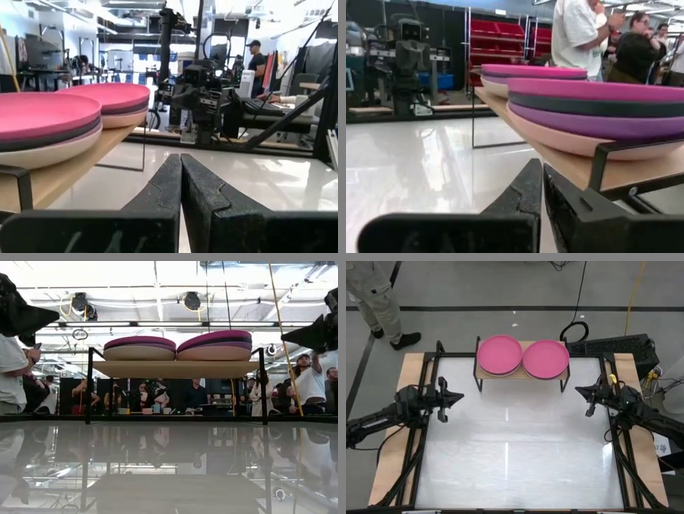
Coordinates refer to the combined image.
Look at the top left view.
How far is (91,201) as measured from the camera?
0.43 m

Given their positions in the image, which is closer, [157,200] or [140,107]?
[157,200]

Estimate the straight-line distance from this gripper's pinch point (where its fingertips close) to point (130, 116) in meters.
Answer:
0.29

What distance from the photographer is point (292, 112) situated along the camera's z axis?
2.361 ft

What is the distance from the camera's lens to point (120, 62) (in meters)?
4.33

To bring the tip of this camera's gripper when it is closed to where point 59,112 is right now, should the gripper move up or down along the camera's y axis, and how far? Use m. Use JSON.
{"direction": "up", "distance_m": 0.040}

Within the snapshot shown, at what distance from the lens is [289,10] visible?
4.28 meters

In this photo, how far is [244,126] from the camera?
105.3cm

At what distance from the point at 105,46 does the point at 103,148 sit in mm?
4628

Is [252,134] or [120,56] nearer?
[252,134]

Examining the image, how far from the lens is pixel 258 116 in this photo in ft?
3.40

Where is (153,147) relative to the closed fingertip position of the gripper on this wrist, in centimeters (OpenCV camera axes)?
(-5.6, 4.8, 63.7)

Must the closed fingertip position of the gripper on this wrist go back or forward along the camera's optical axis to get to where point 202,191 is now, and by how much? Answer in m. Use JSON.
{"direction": "back", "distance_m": 0.041}

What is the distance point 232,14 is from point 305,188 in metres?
4.67

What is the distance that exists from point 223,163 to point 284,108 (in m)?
0.69

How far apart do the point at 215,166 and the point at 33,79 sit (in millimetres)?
3940

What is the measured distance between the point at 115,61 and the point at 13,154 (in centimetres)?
445.1

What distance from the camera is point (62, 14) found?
14.490 feet

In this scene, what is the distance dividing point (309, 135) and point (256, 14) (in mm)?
4139

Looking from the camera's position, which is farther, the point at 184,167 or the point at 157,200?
the point at 184,167

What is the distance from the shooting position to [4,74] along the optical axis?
3968 millimetres

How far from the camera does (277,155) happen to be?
28.96 inches

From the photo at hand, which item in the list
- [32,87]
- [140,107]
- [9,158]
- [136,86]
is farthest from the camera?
[32,87]

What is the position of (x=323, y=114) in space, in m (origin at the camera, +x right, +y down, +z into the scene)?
(0.460, -0.037, 0.700)

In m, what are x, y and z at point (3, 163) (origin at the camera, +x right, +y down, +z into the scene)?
(-0.141, 0.032, 0.186)

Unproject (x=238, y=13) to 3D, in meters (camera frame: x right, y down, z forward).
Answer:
(1.344, -2.180, 4.458)

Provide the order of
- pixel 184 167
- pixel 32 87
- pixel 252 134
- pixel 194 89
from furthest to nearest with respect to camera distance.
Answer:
pixel 32 87 → pixel 252 134 → pixel 194 89 → pixel 184 167
